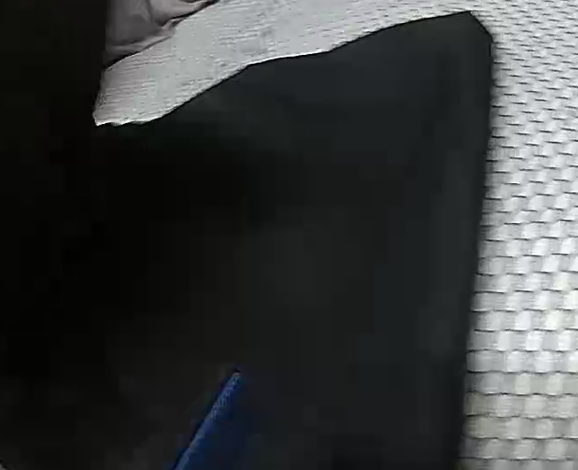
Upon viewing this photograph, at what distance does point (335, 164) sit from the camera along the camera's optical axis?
239 mm

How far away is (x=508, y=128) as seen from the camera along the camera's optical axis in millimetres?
238

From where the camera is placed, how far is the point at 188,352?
220 mm

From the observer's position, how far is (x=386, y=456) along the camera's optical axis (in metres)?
0.16

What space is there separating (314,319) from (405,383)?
4.4cm

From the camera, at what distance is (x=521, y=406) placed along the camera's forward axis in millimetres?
158

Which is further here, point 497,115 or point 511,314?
point 497,115

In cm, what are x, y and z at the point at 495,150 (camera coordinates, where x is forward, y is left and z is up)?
(23.3, -9.1, 3.8)

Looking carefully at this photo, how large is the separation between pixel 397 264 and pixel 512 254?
0.04 meters

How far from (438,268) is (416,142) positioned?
0.06m

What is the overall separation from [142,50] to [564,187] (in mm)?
553

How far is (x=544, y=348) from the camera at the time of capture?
165mm

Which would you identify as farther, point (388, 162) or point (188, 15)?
point (188, 15)

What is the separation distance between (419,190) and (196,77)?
0.32 metres

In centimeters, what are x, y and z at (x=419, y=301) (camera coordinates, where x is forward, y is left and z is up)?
(18.7, -4.5, -2.3)

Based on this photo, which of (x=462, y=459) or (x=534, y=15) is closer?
(x=462, y=459)

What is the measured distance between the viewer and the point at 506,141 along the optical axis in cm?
23.4

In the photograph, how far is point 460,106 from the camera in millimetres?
233

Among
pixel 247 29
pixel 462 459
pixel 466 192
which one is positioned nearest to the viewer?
pixel 462 459

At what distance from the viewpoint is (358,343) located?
186 mm

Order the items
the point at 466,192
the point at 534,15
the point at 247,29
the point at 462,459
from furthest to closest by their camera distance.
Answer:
the point at 247,29 → the point at 534,15 → the point at 466,192 → the point at 462,459

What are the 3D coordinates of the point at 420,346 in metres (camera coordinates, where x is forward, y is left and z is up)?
(0.177, -0.043, -0.037)

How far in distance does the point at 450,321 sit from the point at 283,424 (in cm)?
6.6
